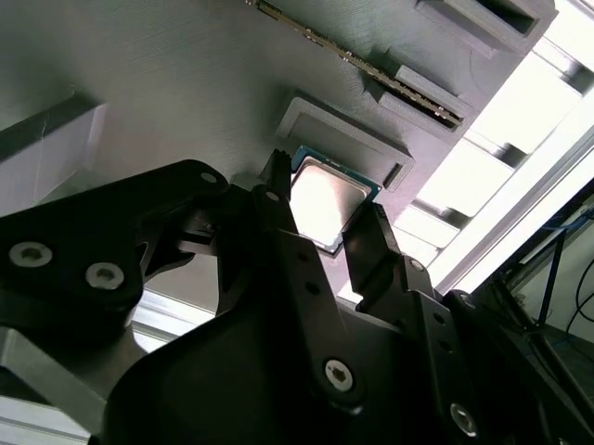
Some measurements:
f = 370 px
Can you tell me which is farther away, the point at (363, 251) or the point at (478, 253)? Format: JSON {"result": "point at (478, 253)"}
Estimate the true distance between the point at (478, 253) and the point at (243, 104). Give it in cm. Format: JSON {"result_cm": 15.1}
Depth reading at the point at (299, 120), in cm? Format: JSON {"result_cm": 14.6}
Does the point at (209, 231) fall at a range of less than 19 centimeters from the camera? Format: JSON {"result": true}
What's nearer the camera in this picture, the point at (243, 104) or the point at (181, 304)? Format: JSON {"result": "point at (243, 104)"}
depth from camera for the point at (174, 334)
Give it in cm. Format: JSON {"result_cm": 24.1}
